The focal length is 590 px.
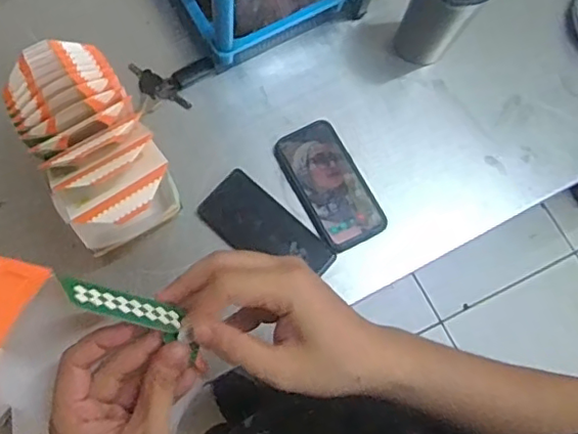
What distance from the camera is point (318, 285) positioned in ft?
1.284

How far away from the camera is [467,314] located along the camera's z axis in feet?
4.804

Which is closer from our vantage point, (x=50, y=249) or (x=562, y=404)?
(x=562, y=404)

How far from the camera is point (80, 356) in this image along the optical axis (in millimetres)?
364

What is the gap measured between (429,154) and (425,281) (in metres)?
0.777

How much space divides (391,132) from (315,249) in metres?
0.184

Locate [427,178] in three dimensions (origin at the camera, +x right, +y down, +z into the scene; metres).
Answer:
(0.169, -0.049, 0.756)

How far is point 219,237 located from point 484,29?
1.462ft

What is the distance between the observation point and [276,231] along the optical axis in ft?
2.348

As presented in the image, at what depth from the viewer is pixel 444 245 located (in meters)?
0.741

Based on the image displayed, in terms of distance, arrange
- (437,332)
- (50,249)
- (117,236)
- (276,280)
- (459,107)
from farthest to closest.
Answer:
(437,332)
(459,107)
(50,249)
(117,236)
(276,280)

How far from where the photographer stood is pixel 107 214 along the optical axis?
54.0 centimetres

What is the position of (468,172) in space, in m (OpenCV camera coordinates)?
(0.220, -0.056, 0.761)

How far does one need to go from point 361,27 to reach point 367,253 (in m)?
0.306

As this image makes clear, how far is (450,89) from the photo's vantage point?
79.2cm

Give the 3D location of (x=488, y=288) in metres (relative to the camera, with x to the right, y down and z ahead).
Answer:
(0.467, 0.166, 1.473)

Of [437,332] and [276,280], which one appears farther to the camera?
[437,332]

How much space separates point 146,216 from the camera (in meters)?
0.639

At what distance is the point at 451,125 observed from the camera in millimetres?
780

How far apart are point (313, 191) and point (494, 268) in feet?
2.926

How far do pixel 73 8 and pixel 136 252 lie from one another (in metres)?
0.349

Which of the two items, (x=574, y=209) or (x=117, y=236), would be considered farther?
(x=574, y=209)

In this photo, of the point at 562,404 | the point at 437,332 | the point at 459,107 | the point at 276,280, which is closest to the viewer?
the point at 276,280
